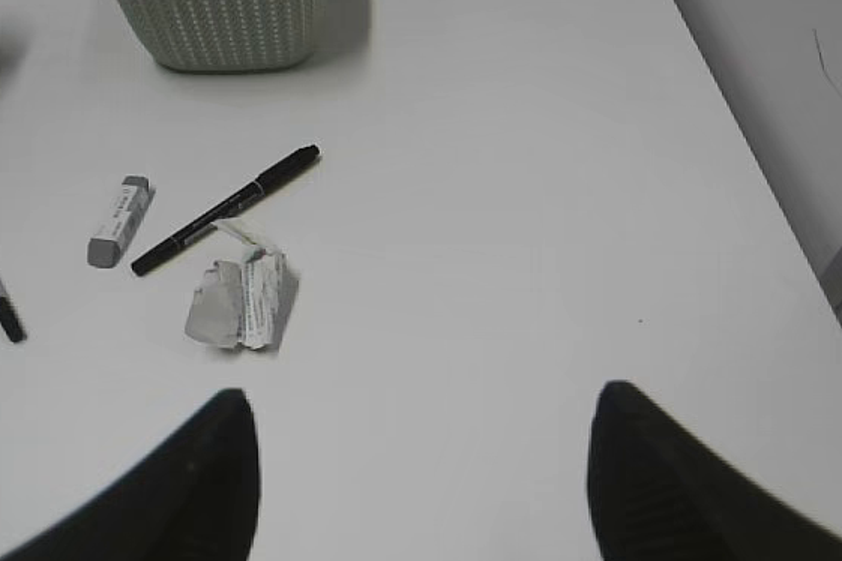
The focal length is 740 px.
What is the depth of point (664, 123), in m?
0.51
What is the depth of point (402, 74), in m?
0.54
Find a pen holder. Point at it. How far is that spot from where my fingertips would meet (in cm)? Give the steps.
Where the fingertips would meet: pixel (429, 444), depth: about 12.1 cm
Pen holder: pixel (221, 15), depth: about 48.1 cm
Forward = object depth - fingertip depth = 48.1 - 12.1 = 36.0 cm
Right of the fingertips: about -13.8 cm
Down from the fingertips: about -20.3 cm
Straight-line distance = sqrt(forward^2 + right^2 + down^2) = sqrt(36.0^2 + (-13.8)^2 + (-20.3)^2) = 43.6 cm
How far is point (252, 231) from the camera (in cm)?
43.9
